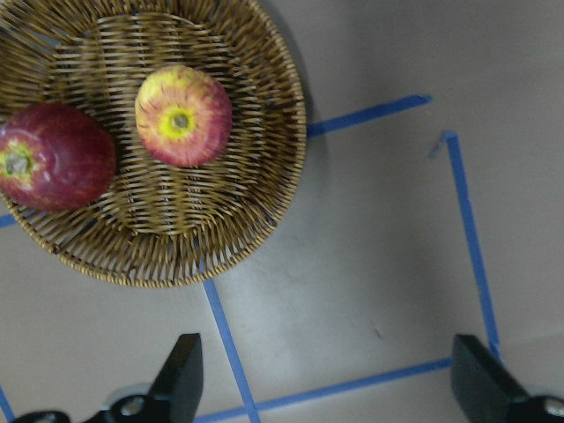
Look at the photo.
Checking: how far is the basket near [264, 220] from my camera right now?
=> 0.341 metres.
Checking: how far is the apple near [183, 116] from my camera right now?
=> 0.294 metres.
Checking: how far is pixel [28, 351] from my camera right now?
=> 0.400 metres.
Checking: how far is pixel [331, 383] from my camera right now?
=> 0.413 metres.
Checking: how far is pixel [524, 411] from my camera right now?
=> 0.098 metres.
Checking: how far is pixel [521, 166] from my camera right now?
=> 0.359 metres.
